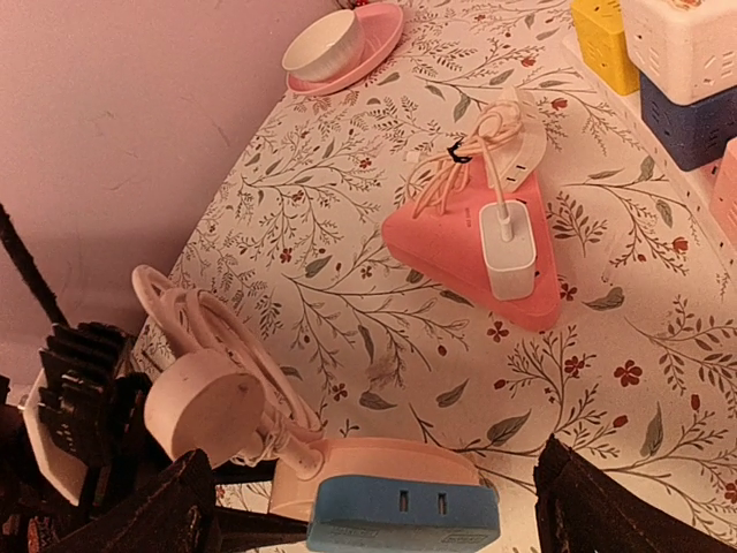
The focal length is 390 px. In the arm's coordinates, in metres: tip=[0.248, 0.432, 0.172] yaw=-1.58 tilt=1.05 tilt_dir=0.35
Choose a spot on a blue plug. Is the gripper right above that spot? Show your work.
Blue plug: at (364, 513)
Where the gripper would land: (419, 473)
Gap right in the image: about -0.012 m
Gap up in the image: about -0.012 m
Image right, in the arm's axes = (cos(yaw), sin(yaw)) = (cos(-1.58), sin(-1.58)) = (-0.009, -1.000)
Image up, in the arm's axes = (-sin(yaw), cos(yaw)) = (1.000, -0.009)
Move = gap right * image right + gap up * image up = -0.012 * (-0.009, -1.000) + (-0.012) * (1.000, -0.009) = (-0.012, 0.012) m
Target = tip + move = (0.248, 0.432) + (-0.012, 0.012) = (0.236, 0.444) m
Length of the move = sqrt((-0.012)^2 + 0.012^2) = 0.017 m
Lined up (within 0.02 m)? 0.017 < 0.02, so yes
